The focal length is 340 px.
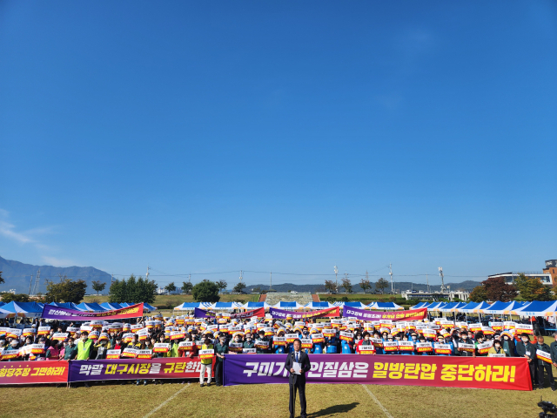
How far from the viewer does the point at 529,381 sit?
11.3 metres

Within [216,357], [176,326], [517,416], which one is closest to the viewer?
[517,416]

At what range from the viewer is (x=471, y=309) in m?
38.6

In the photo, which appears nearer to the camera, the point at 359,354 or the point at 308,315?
the point at 359,354

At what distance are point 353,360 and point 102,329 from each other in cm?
1681

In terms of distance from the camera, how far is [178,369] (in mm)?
12836

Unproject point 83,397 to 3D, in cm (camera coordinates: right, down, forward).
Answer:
(-633, 613, 1100)

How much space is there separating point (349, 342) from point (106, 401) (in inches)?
386

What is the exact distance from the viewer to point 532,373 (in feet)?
39.5

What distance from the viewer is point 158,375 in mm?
12742

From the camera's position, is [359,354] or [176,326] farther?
[176,326]

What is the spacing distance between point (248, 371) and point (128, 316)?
13.5 metres

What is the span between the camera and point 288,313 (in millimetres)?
26812

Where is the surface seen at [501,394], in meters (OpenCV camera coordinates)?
(7.13, 5.91, 10.80)

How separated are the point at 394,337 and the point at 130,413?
11479 millimetres

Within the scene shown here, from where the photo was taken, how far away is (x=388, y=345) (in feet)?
45.1

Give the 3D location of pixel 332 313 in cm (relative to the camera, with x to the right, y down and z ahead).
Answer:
(444, 863, 2806)

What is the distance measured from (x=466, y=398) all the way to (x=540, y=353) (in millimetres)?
3713

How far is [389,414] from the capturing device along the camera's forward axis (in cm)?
904

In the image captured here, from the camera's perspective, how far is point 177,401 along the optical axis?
10523 millimetres

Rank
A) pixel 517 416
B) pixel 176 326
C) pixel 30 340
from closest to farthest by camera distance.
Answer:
1. pixel 517 416
2. pixel 30 340
3. pixel 176 326

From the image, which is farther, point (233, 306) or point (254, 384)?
point (233, 306)

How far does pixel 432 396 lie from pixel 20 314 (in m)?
36.1
